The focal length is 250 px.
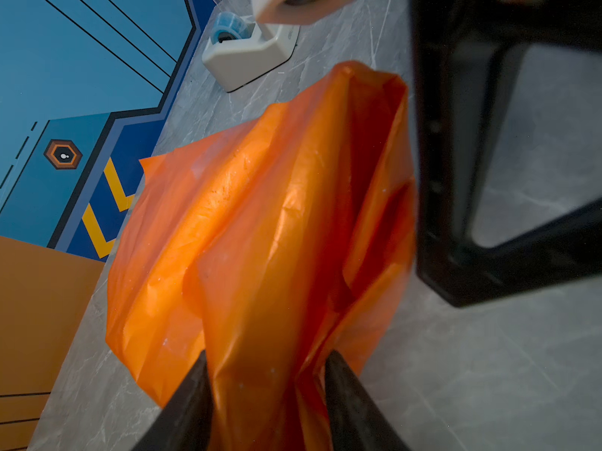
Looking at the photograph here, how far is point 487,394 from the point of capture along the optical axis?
0.370ft

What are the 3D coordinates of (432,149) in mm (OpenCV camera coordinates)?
(32, -18, 67)

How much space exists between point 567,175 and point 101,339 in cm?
45.1

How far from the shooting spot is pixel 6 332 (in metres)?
0.32

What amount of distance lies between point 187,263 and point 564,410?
16.3cm

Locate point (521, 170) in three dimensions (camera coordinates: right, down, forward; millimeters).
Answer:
(103, -25, 133)

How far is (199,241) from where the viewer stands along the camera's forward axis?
137 mm

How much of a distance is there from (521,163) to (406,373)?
0.356 ft

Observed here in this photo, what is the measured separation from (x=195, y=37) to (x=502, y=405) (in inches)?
26.79

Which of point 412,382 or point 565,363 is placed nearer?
point 565,363

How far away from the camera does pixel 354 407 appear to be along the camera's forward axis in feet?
0.23

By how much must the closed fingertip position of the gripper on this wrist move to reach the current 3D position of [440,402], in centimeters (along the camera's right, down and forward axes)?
(7.2, 2.2, 2.5)

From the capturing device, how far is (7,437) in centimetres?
32.6

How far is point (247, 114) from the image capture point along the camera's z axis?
0.29 m

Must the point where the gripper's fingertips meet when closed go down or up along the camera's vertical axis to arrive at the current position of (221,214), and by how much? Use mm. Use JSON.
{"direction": "up", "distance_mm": 55}

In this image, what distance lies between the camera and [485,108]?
0.07 meters

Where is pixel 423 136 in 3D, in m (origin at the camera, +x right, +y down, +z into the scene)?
(0.030, -0.021, 0.067)

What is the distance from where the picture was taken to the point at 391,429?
6.4 centimetres

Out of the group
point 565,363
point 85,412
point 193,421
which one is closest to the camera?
point 193,421

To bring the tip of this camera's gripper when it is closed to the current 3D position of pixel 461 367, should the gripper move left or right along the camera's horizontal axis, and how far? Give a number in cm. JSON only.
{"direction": "right", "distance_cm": 8.1}

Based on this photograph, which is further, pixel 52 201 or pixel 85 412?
pixel 52 201

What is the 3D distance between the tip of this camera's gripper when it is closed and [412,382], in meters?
0.07

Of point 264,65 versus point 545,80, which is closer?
point 545,80

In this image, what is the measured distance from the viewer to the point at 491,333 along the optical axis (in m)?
0.12

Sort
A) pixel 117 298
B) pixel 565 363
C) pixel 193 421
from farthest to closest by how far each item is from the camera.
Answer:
pixel 117 298
pixel 565 363
pixel 193 421

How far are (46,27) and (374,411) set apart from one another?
580 millimetres

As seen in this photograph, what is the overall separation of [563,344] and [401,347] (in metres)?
0.06
